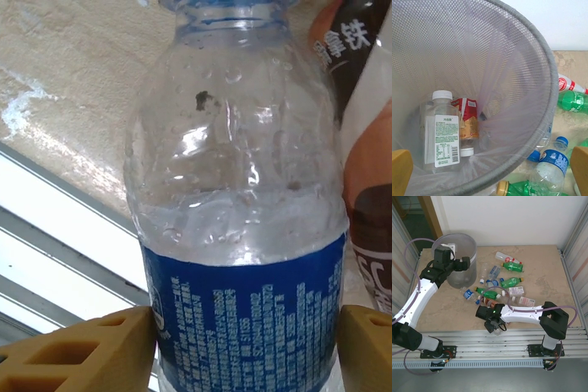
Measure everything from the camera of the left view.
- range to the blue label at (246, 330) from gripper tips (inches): 1
